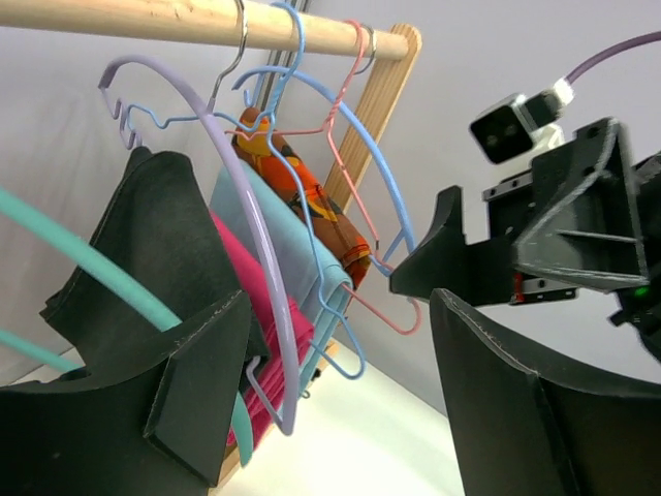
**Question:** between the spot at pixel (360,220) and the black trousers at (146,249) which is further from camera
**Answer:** the spot at pixel (360,220)

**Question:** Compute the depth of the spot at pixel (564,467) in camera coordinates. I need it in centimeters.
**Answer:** 6.2 centimeters

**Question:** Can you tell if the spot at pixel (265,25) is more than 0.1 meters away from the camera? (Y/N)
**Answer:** Y

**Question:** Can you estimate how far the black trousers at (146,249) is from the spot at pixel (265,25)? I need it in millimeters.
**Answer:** 201 millimeters

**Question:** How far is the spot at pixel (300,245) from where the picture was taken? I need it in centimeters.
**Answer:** 44.6 centimeters

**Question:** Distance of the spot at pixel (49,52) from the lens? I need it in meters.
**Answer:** 0.394 meters

